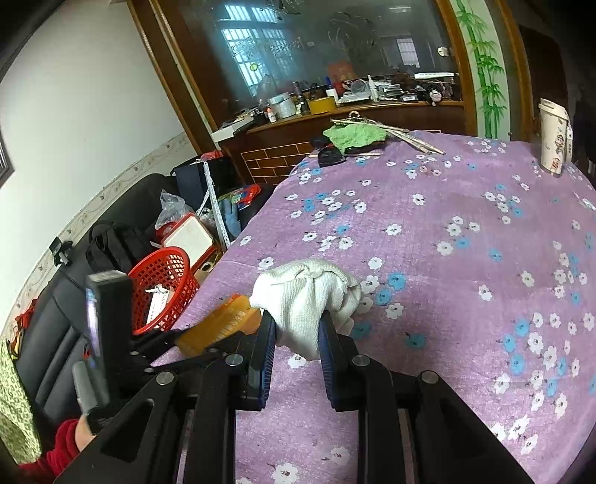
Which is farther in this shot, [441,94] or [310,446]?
[441,94]

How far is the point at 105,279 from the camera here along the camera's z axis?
0.107 metres

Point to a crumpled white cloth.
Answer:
(306, 298)

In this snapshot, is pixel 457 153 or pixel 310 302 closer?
pixel 310 302

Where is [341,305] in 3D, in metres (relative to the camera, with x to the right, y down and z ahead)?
(0.029, 0.029, 0.134)

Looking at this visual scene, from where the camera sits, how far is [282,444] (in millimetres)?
157

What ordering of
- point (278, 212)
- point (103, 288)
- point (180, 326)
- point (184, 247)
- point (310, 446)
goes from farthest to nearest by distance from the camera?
1. point (184, 247)
2. point (278, 212)
3. point (180, 326)
4. point (310, 446)
5. point (103, 288)

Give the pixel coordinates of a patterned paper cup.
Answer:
(555, 138)

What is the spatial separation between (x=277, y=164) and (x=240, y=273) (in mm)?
853

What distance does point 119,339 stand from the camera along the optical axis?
10.8 centimetres

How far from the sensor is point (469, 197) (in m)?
0.294

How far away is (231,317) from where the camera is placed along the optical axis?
0.240 metres

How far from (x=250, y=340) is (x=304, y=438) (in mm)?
142

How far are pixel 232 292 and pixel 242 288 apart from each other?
0.017 metres

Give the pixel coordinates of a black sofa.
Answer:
[56,335]

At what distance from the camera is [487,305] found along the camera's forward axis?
0.176 meters

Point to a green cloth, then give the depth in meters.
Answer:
(354, 136), 0.505 meters

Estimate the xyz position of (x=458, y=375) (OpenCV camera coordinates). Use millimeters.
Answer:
(149, 107, 145)

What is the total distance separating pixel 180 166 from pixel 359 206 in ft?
3.779

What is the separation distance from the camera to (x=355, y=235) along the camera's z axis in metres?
0.323

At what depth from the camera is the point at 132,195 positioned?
1.045 metres
